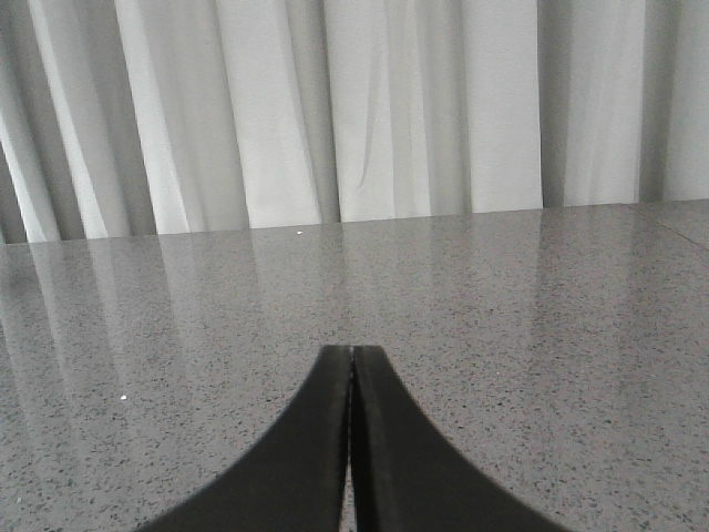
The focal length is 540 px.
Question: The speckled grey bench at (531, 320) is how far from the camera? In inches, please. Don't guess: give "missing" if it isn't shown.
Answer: 17.2 in.

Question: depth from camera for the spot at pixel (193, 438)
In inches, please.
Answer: 12.8 in.

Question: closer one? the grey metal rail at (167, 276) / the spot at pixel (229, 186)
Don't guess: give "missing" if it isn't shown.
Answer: missing

